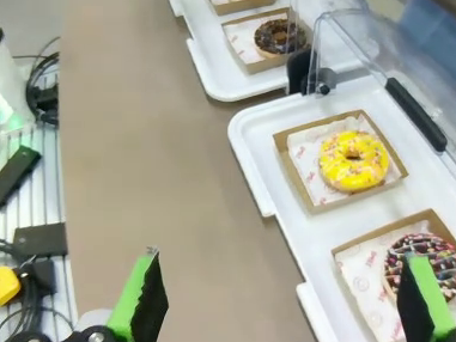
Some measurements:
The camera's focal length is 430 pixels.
Horizontal direction for moving the yellow donut seen at <353, 157> to the sprinkled donut seen at <443, 256>? (left/right)

right

The sprinkled donut seen at <443, 256> doesn't move. Which direction in the frame, up or down, does the yellow donut seen at <353, 157> have to travel to reach it?

down

Is the yellow donut seen at <353, 157> thinner than 7.1 in in width? Reply YES or NO.

YES

